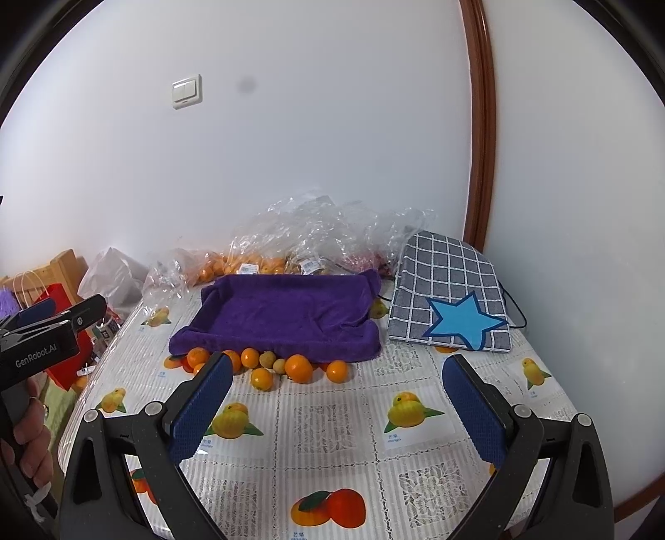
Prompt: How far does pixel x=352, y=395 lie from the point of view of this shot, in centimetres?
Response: 34.4

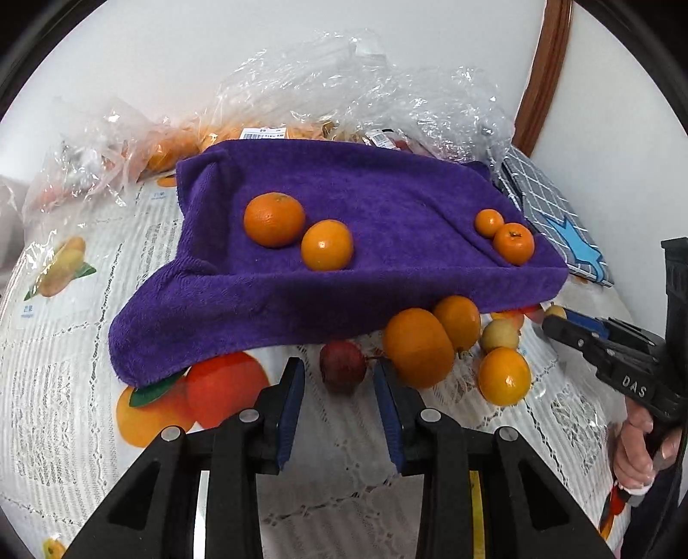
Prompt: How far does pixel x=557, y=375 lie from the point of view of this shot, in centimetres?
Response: 15.2

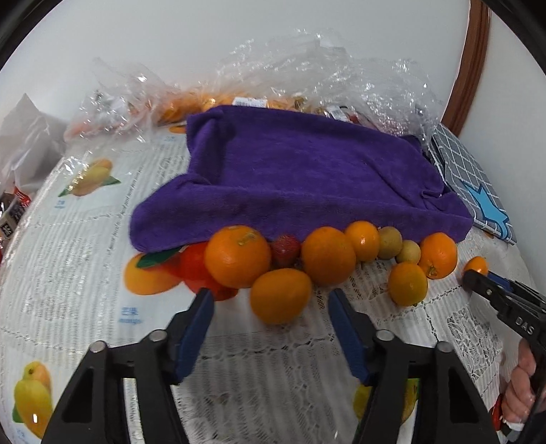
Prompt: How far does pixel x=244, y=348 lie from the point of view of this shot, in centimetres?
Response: 11.0

